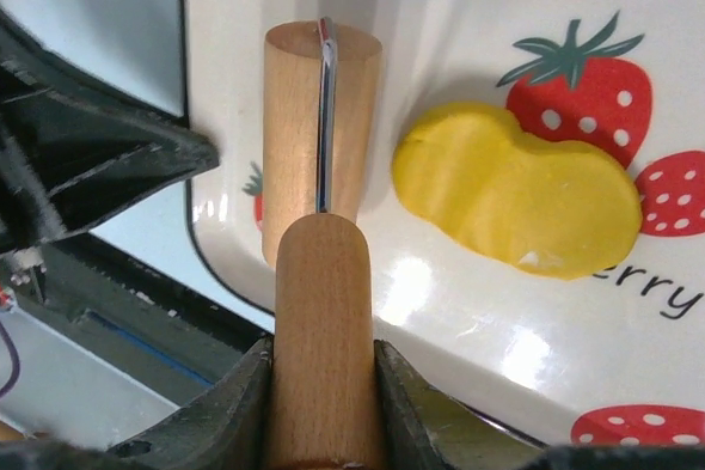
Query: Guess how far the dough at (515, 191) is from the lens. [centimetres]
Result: 19.2
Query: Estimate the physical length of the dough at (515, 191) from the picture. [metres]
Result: 0.094
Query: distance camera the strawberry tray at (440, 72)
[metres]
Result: 0.189
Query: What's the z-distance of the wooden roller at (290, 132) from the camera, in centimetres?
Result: 17.6
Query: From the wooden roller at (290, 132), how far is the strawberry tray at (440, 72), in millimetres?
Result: 62
